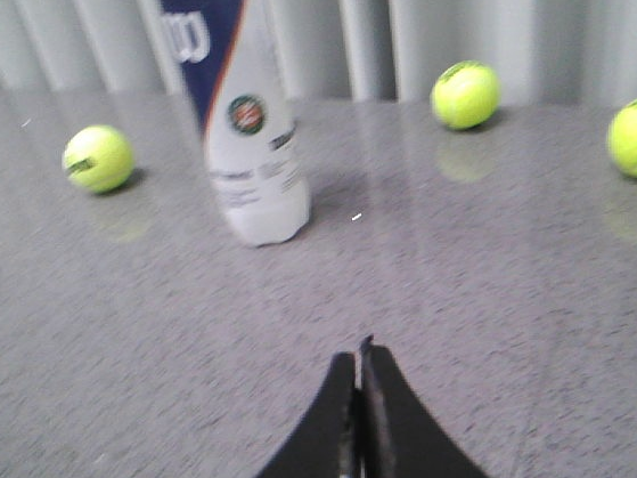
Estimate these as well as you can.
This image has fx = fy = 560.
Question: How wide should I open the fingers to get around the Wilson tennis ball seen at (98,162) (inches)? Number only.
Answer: 2.8

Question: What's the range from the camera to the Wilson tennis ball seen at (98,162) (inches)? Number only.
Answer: 22.6

